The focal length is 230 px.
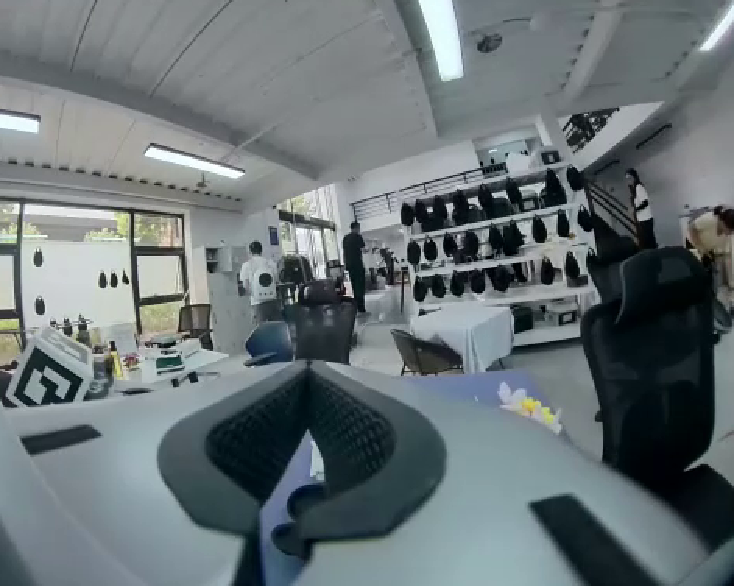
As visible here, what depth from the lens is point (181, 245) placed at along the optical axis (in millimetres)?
3361

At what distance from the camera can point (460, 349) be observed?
1757 mm

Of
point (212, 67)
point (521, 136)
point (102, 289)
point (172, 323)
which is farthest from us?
point (521, 136)

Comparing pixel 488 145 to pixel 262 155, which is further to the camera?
pixel 488 145

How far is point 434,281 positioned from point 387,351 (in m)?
1.120

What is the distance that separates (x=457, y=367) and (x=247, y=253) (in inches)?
145.27

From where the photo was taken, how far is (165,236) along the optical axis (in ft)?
10.050

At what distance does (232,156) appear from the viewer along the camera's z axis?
2.374 m

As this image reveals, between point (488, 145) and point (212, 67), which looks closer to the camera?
point (212, 67)

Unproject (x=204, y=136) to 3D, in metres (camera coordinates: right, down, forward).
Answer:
(-1.534, -1.503, 1.603)

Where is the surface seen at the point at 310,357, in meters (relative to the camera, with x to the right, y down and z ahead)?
(-0.367, 0.447, 1.570)

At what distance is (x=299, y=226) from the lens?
4750 millimetres

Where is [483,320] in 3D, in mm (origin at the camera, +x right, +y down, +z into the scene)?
(894, 223, 1806)

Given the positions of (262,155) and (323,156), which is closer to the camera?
(262,155)

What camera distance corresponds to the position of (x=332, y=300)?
1.521 meters

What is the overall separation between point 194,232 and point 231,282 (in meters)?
1.143

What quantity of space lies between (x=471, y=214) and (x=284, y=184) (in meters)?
3.010

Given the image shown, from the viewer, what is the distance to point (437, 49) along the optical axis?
3.565 ft

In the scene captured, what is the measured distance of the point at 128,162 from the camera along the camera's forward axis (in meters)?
1.703

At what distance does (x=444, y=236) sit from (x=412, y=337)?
51.09 inches

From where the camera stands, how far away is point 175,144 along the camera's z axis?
176.5 cm

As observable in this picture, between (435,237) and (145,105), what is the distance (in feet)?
10.271

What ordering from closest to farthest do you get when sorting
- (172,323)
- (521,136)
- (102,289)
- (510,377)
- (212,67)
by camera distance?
(510,377) < (212,67) < (102,289) < (172,323) < (521,136)
